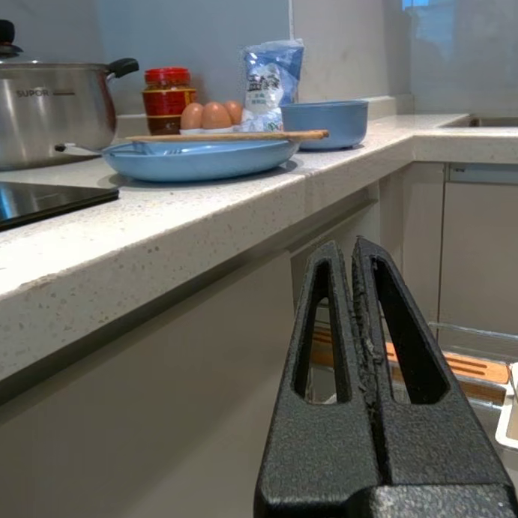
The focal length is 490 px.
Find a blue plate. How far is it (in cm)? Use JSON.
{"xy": [197, 160], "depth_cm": 41.8}
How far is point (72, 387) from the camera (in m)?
0.282
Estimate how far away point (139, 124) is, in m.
0.951
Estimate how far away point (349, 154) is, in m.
0.576
